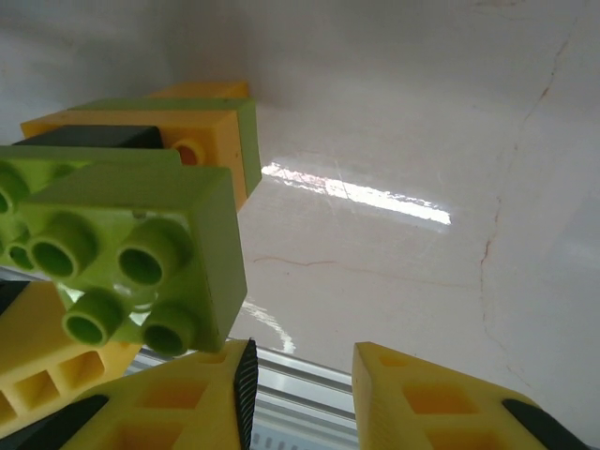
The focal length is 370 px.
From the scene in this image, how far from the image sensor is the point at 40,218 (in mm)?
63

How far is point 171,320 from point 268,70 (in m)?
0.128

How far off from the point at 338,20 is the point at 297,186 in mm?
76

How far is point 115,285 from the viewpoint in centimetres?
7.0

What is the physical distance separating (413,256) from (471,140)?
6.5cm

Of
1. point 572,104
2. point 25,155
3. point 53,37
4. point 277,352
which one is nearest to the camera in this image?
point 25,155

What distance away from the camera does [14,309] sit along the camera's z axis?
125 millimetres

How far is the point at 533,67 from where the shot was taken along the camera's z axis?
14.1 cm

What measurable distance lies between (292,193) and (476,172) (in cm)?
8.8

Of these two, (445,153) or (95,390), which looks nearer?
(95,390)

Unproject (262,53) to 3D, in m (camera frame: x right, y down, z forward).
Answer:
(-0.015, -0.074, 0.159)

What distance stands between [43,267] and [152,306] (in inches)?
0.77

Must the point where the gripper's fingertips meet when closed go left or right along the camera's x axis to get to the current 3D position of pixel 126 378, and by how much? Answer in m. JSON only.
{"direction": "left", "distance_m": 0.034}

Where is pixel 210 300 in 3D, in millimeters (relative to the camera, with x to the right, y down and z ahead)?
(-16, 14, 68)

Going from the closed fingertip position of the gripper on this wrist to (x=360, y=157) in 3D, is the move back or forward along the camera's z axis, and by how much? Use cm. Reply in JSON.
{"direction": "forward", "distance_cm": 7.9}

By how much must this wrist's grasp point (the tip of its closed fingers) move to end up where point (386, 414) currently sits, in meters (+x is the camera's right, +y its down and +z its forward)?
(0.013, -0.002, -0.033)

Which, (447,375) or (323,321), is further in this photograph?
(323,321)

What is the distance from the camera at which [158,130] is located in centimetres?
9.7

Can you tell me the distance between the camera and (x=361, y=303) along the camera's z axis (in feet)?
0.710

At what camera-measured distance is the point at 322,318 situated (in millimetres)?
229

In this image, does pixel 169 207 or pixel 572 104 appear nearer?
pixel 169 207

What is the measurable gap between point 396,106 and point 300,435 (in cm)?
26.6

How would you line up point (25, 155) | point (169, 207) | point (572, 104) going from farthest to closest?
point (572, 104)
point (25, 155)
point (169, 207)

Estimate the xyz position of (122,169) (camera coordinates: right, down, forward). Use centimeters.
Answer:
(-3.5, -1.1, 7.4)

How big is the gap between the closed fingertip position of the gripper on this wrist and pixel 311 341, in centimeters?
15.4

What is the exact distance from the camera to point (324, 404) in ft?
0.888

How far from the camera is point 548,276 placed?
0.602ft
